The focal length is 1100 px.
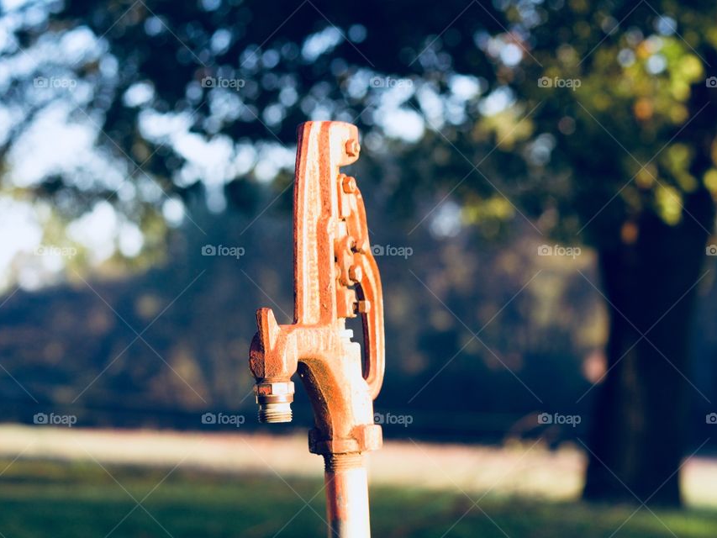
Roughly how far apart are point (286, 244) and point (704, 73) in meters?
28.1

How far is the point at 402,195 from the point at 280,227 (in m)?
29.2

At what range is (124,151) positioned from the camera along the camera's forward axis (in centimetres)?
1142

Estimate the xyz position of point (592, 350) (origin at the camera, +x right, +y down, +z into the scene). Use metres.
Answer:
(8.93, 3.10, 41.75)

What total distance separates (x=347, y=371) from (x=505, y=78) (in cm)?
731

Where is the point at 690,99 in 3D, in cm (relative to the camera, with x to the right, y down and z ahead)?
(403, -206, 1325)

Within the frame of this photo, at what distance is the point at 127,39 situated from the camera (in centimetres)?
1111

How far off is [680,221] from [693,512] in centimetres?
359

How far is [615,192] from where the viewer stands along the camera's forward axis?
10.6m

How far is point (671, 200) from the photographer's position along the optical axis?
10713 millimetres

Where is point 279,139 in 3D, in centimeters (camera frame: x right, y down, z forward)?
(-73, -118, 1007)

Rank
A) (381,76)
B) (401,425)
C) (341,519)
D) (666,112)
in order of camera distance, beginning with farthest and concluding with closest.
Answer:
1. (401,425)
2. (666,112)
3. (381,76)
4. (341,519)

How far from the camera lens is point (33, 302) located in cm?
4448

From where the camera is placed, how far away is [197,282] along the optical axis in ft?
135

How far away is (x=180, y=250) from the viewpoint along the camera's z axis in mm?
44488

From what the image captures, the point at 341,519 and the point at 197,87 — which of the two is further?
the point at 197,87

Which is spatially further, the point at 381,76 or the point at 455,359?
the point at 455,359

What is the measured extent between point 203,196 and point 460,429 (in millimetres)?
17064

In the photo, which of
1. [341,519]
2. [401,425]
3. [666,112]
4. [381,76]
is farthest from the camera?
[401,425]

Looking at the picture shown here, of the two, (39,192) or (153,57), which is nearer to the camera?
(153,57)

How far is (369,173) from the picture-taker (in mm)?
12570

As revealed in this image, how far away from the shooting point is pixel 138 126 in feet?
36.8

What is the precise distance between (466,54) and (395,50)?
664mm
